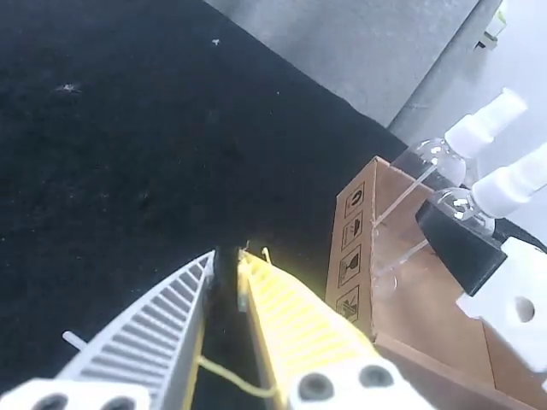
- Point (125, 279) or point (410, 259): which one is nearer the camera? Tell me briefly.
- Between point (125, 279) and point (410, 259), the lens is nearest to point (125, 279).
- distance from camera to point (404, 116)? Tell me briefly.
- Point (404, 116) appears at a camera distance of 675 mm.
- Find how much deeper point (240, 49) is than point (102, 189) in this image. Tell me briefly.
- How much farther point (240, 49) is than point (102, 189) from the camera: 171 mm.
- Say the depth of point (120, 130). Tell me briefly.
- Looking through the camera, point (120, 130) is about 263 mm away.
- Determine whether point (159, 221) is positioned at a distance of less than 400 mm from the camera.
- yes
